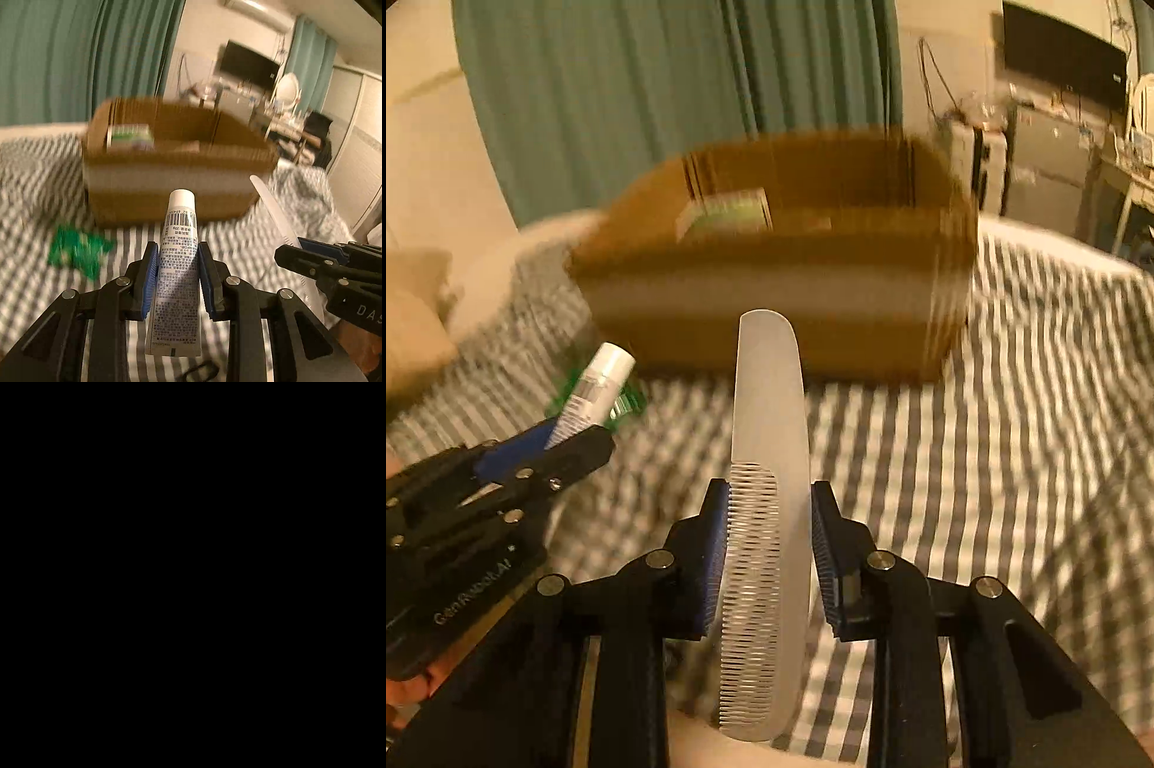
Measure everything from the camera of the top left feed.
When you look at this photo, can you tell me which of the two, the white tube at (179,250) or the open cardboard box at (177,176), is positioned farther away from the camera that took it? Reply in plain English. Farther: the open cardboard box
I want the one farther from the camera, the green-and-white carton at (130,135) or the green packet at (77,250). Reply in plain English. It would be the green-and-white carton.
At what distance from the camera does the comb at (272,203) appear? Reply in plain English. Somewhere near 16.0 cm.
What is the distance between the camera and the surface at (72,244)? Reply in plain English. Approximately 18.7 cm.
